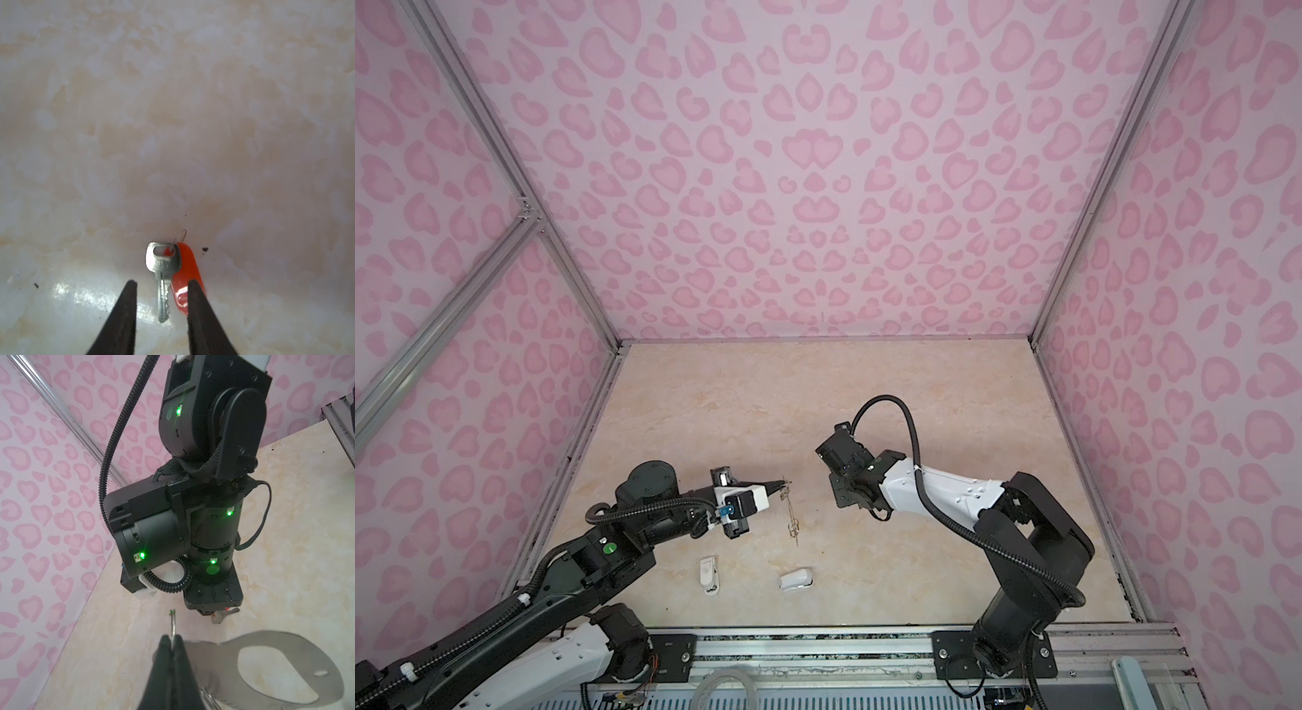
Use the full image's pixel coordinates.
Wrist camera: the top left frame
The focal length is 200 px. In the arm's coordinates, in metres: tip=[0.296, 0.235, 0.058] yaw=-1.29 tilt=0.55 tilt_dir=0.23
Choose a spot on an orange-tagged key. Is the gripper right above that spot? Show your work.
Orange-tagged key: at (164, 261)
Spot straight below the gripper: (157, 259)
Offset right in the image: about 0.004 m
Offset up in the image: about -0.001 m
Image right, in the arm's axes = (cos(yaw), sin(yaw)) = (cos(-1.29), sin(-1.29)) = (0.277, -0.961)
Image up, in the arm's axes = (-sin(yaw), cos(yaw)) = (0.961, 0.277)
Move = offset right * image right + offset up * image up = 0.004 * (0.277, -0.961) + (-0.001) * (0.961, 0.277) = (0.000, -0.004) m
Goal = tip + move = (0.296, 0.235) + (0.000, -0.004) = (0.296, 0.231) m
Length of the move = sqrt(0.000^2 + (-0.004)^2) = 0.004 m
Lined up (within 0.02 m)? 0.004 < 0.02, so yes
